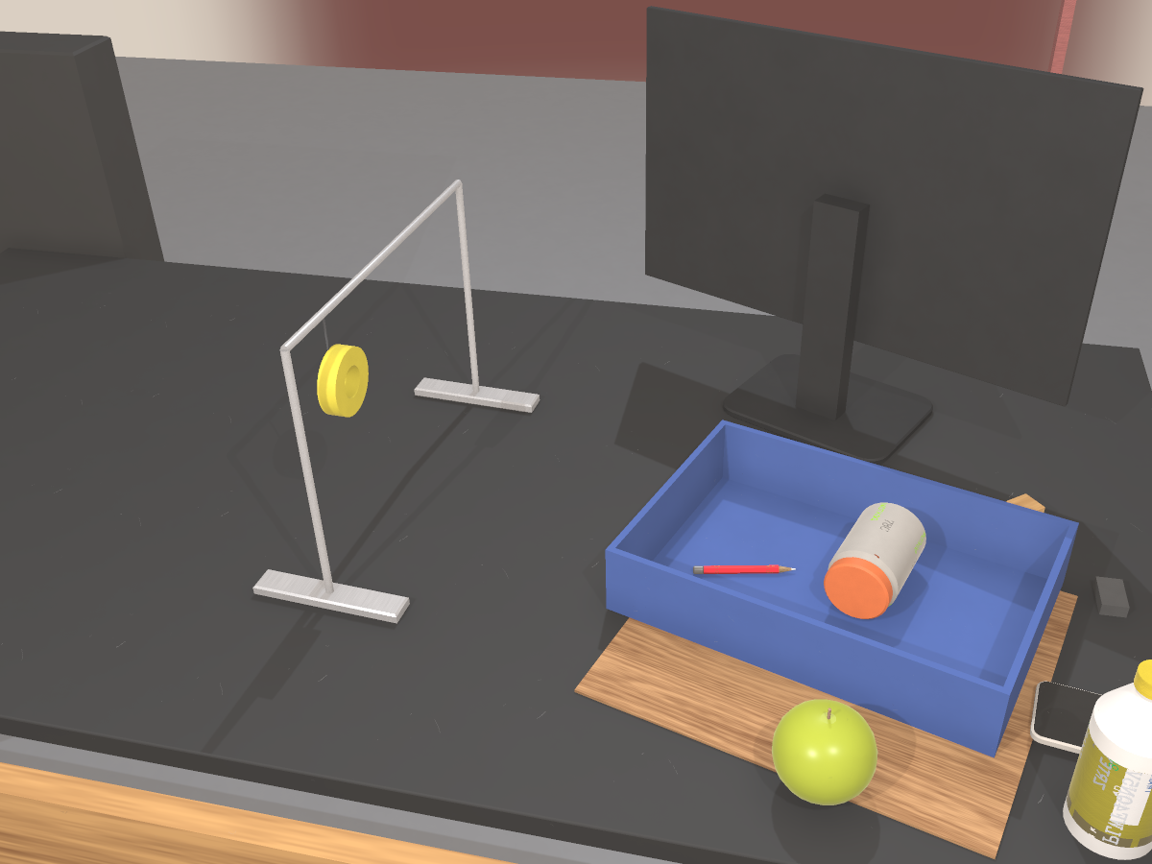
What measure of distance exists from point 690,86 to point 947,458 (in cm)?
52.5

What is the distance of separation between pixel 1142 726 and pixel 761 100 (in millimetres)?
774

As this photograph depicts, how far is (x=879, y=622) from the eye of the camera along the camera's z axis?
1.14m

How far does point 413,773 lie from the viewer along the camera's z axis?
1.01 meters

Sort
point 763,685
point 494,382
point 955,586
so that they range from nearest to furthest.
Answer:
1. point 763,685
2. point 955,586
3. point 494,382

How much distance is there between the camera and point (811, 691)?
107.1 cm

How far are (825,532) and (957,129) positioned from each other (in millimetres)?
435

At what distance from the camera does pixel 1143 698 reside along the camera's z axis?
859mm

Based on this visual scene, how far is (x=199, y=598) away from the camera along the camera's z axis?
120.4 centimetres

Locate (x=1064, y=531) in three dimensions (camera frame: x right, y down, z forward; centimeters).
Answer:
(47.5, 9.7, 114.9)

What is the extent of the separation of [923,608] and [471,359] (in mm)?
626

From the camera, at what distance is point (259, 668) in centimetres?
111.8

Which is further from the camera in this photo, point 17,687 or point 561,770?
point 17,687

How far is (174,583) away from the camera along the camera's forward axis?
1.23 metres

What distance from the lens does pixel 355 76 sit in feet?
18.68

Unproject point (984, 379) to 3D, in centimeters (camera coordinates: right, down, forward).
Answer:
(45.2, -5.8, 130.5)

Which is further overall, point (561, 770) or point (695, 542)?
point (695, 542)

